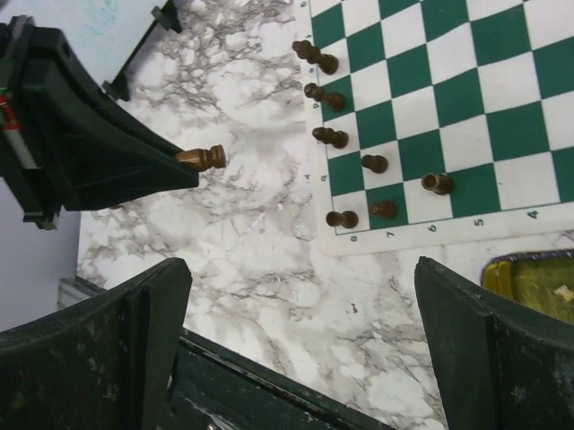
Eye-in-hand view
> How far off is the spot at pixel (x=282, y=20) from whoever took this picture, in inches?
16.6 inches
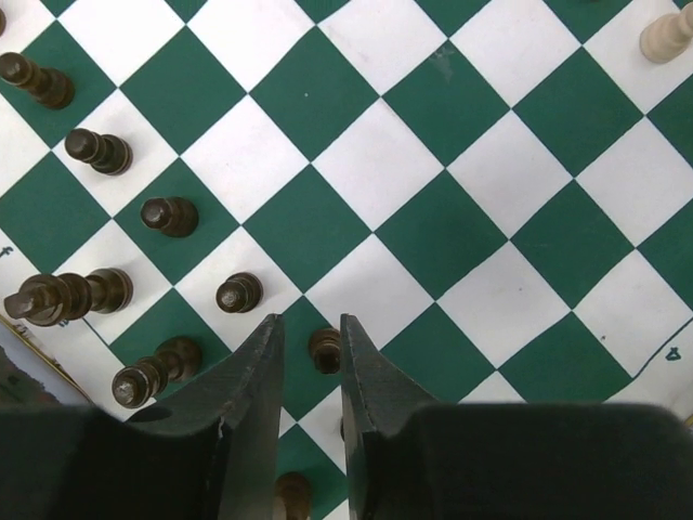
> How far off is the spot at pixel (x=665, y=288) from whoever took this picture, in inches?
7.4 inches
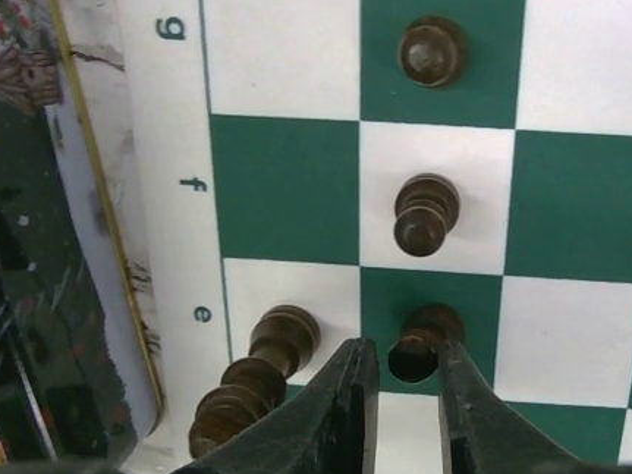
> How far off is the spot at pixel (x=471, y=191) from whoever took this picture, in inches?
6.0 inches
